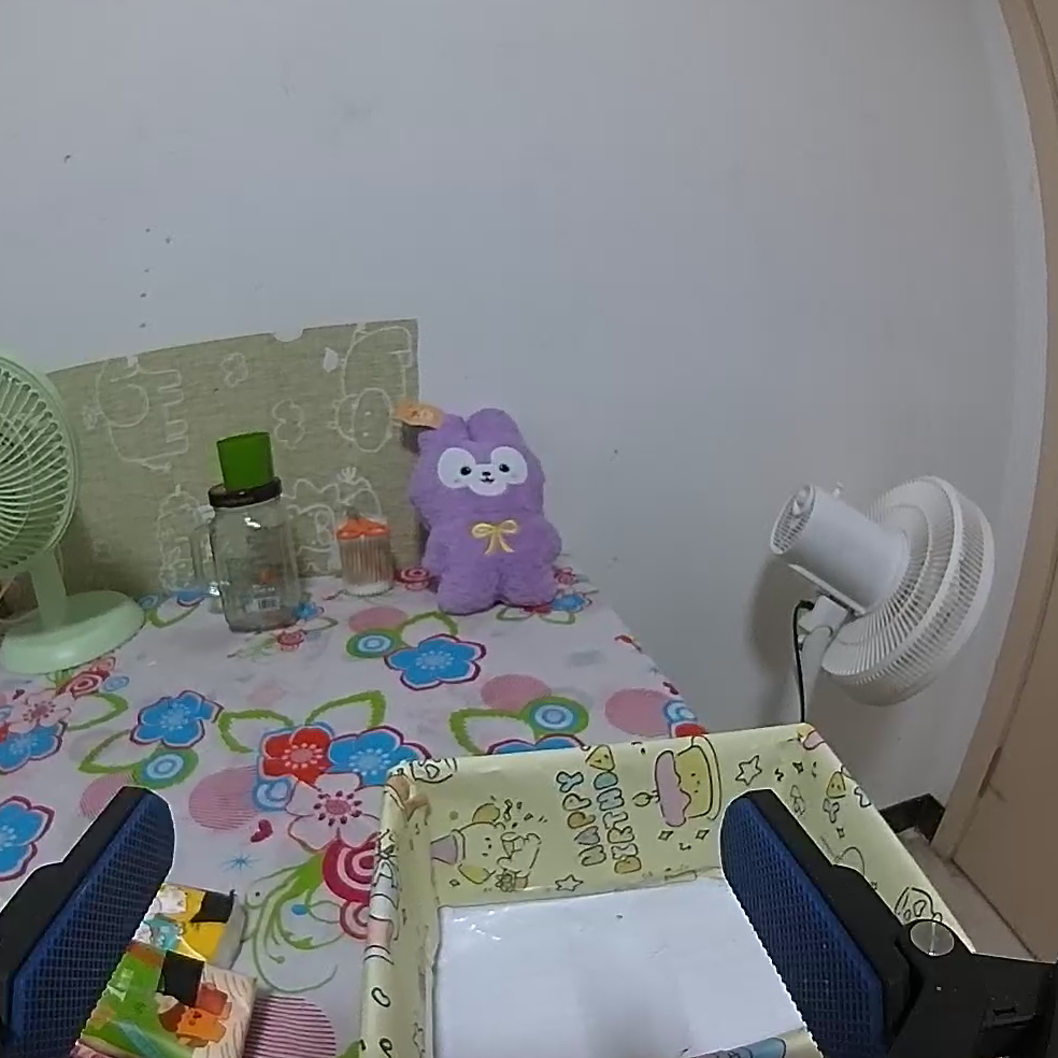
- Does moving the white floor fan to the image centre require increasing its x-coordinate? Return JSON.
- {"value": "no"}
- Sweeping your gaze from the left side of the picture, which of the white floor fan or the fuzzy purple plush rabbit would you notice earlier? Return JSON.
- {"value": "the fuzzy purple plush rabbit"}
